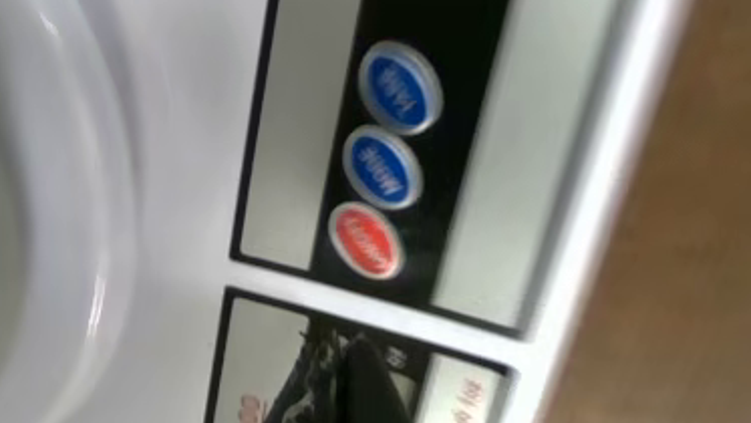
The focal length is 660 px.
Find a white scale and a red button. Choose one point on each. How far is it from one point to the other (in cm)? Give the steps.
White scale: at (309, 47), depth ≈ 11.1 cm
Red button: at (363, 234), depth ≈ 11.9 cm
Gap across the image ≈ 3.4 cm
Depth gap = 11.9 - 11.1 = 0.8 cm
Distance = √(gap across the image² + depth gap²) = √(3.4² + 0.8²) = 3.5 cm
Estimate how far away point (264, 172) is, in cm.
11.9
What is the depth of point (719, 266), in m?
0.12
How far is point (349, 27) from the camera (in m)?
0.11
